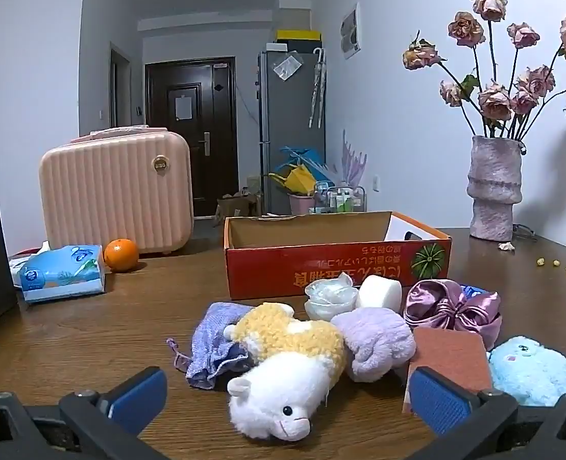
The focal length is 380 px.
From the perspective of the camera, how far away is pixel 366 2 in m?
2.044

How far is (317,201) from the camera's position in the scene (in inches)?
99.61

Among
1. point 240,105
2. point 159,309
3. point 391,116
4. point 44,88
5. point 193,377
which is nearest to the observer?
point 193,377

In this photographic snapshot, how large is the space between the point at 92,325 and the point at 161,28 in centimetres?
487.5

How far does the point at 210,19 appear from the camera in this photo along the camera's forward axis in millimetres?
4225

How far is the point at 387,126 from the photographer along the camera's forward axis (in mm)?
1976

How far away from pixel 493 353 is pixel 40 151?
10.349 feet

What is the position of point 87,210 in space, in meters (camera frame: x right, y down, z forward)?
(-0.374, -0.047, 0.667)

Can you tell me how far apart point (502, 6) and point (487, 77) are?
53.1 cm

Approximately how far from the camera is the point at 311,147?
10.904 feet

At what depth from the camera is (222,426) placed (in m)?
0.262

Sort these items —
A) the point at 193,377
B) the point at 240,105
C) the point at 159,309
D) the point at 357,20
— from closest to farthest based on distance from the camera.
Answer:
the point at 193,377
the point at 159,309
the point at 357,20
the point at 240,105

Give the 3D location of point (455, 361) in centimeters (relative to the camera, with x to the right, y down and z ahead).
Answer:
(14.5, 10.7, 28.3)

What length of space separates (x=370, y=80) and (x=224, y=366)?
7.146 ft

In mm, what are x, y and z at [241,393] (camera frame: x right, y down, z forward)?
(-29, 110, 241)

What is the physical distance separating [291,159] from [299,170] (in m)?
0.224

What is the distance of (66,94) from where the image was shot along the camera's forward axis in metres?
2.472

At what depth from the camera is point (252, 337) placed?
31.1 centimetres

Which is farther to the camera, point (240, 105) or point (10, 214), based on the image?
point (240, 105)

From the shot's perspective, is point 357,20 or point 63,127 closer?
point 357,20

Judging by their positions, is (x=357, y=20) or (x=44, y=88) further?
(x=44, y=88)

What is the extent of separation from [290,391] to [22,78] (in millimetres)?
3265

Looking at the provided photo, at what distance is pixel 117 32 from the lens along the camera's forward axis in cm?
334.5
